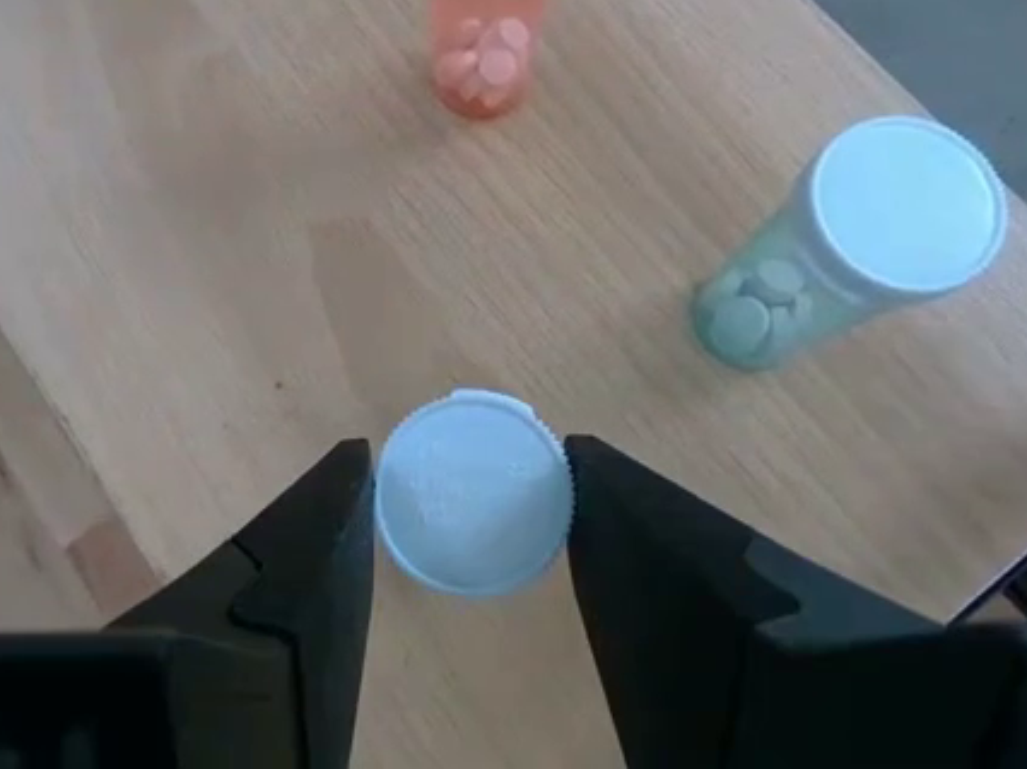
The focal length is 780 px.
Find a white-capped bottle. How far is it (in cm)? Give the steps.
Position in the image: (471, 492)
Edge pixels: (473, 389), (473, 594)
Apparent span = 594 - 389 = 205 px
Actual span ≈ 2.6 cm
Distance = focal length × actual span / apparent span = 780 × 2.6 / 205 = 9.9 cm
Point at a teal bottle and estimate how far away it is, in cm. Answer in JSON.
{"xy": [852, 244], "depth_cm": 10.4}
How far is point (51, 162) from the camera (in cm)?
17.9
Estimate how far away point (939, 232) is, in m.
0.103
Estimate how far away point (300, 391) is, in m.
0.164
